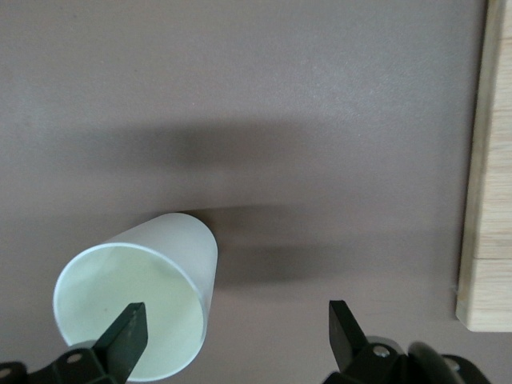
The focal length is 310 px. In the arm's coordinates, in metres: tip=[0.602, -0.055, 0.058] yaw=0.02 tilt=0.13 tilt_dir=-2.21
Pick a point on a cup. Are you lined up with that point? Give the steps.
Cup: at (172, 249)
Spot straight below the gripper: (248, 257)
Offset right in the picture ≈ -0.031 m
Offset up in the picture ≈ 0.034 m
Picture right, in the arm's axes = (cos(yaw), sin(yaw)) = (cos(0.02), sin(0.02)) = (1.000, 0.020)
Picture up, in the arm's axes = (-sin(yaw), cos(yaw)) = (-0.020, 1.000)
Move = offset right × picture right + offset up × picture up = -0.031 × (1.000, 0.020) + 0.034 × (-0.020, 1.000) = (-0.032, 0.033) m
Target = tip + move = (0.602, -0.055) + (-0.032, 0.033) = (0.570, -0.022) m
Distance to move = √((-0.032)² + 0.033²) = 0.046 m
Lined up (within 0.02 m)? 0.046 ≥ 0.02, so no
